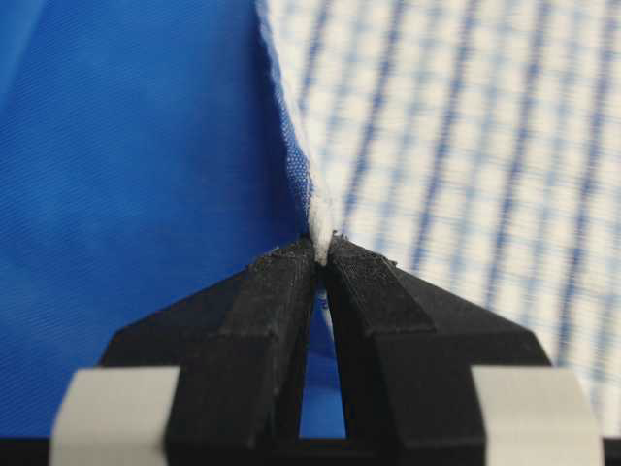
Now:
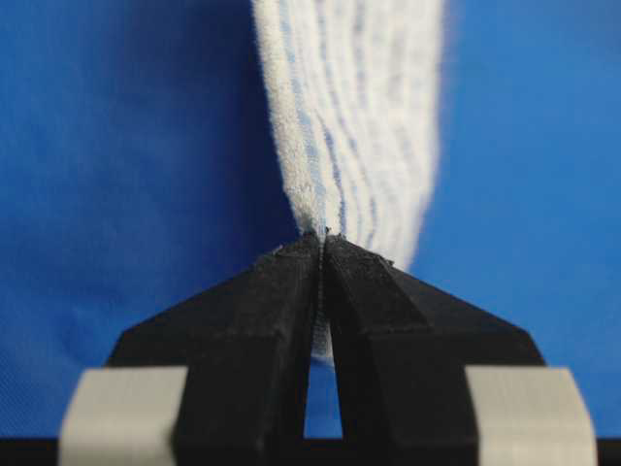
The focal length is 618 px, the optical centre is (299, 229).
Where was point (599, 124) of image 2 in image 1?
out of view
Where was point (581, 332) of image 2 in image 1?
out of view
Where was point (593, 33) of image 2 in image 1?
out of view
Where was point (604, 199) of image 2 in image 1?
out of view
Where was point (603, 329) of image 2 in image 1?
out of view
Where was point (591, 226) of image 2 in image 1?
out of view
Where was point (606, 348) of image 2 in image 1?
out of view
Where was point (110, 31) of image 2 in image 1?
out of view
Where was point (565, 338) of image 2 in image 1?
out of view
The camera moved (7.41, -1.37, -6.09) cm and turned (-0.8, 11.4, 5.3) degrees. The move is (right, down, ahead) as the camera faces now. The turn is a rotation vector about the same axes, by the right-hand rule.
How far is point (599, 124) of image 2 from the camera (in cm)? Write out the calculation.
In image 1: out of view, so can't triangulate
Depth by eye: about 35.6 cm
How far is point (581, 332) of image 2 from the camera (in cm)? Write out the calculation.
In image 1: out of view, so can't triangulate
Depth by eye: about 32.8 cm
